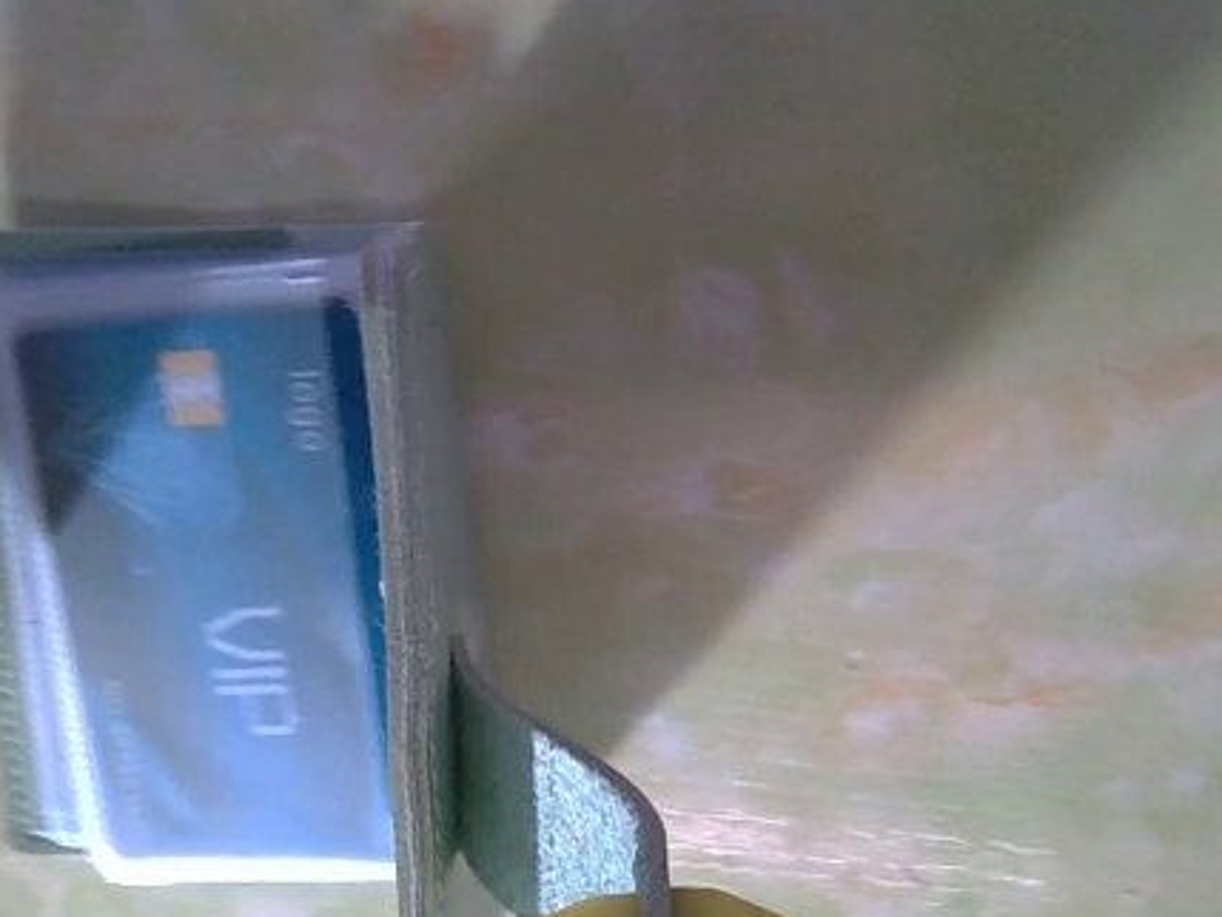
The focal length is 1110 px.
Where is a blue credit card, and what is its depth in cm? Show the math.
Location: (195, 434)
Edges: (184, 311), (239, 858)
Span in pixels = sqrt((239 - 184)**2 + (858 - 311)**2) = 550 px
Actual span ~ 8.5 cm
Depth = focal length * actual span / span in pixels = 1110 * 8.5 / 550 = 17.2 cm
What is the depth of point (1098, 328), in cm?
15.3
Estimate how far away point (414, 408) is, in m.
0.156
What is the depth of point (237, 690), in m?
0.169
